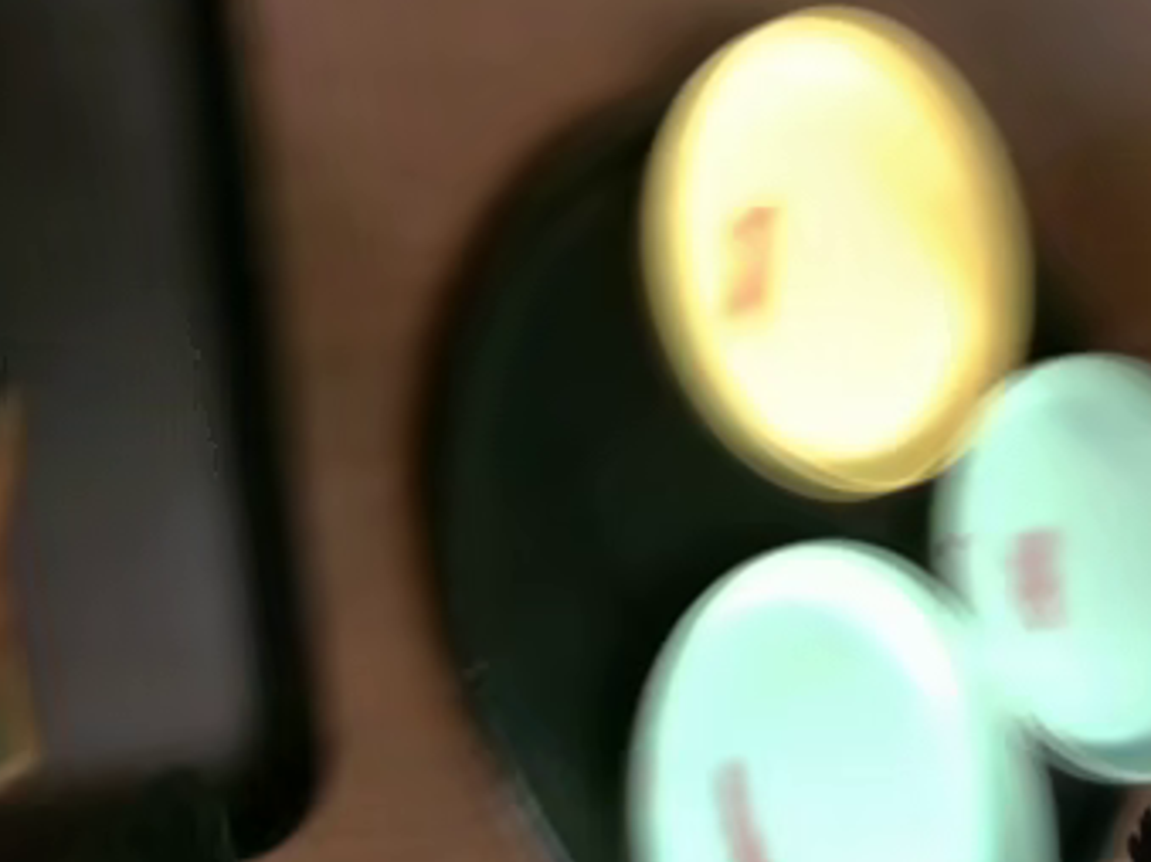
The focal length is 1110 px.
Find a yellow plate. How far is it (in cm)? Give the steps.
Location: (833, 222)
Edge pixels: (838, 11), (838, 493)
Span in the image = 493 − 11 = 482 px
True span ≈ 18.8 cm
Distance = focal length × true span ÷ span in the image = 1110 × 18.8 ÷ 482 = 43.3 cm
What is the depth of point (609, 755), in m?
0.358
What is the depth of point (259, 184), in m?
0.333
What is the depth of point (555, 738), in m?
0.348
